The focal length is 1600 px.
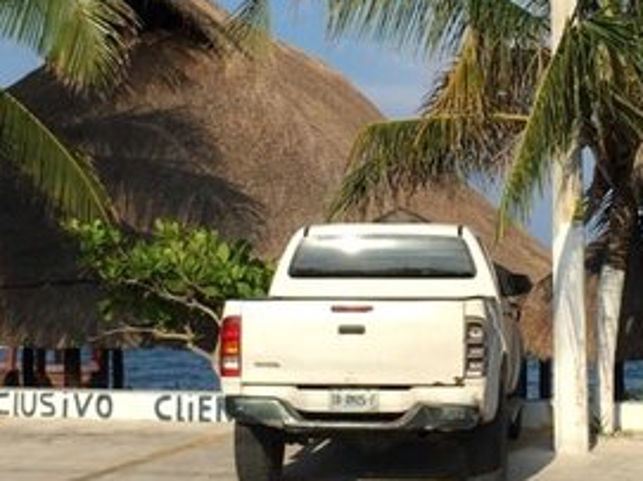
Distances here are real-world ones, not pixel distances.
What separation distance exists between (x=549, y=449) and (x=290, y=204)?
6423mm

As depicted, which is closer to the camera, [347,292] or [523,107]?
[347,292]

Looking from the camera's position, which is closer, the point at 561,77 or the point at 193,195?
the point at 561,77

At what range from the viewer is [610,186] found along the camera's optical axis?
15476 mm

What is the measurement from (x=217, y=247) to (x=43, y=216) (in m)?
3.70

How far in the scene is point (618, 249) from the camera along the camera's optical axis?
49.8ft

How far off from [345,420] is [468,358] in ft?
3.11

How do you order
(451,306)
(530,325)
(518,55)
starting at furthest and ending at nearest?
1. (530,325)
2. (518,55)
3. (451,306)

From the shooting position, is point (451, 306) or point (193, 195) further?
point (193, 195)

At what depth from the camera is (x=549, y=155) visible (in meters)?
12.4

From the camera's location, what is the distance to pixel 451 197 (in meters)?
20.4

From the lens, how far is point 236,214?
18.9 m

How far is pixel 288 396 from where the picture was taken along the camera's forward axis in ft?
35.7

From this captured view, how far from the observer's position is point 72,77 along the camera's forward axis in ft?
53.2

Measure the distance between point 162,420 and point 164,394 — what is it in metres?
0.26

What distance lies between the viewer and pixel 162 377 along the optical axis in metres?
39.4

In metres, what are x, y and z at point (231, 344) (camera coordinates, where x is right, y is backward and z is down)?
(-0.61, -11.07, 0.71)

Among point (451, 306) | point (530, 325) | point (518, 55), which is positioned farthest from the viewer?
point (530, 325)

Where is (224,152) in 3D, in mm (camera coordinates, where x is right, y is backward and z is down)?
(-1203, -19907, -1092)

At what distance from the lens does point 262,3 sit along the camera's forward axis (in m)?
14.3

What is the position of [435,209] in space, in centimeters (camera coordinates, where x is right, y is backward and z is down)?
(143, -2007, -39)

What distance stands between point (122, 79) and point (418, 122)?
6.38 meters

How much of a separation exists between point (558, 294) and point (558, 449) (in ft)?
4.47
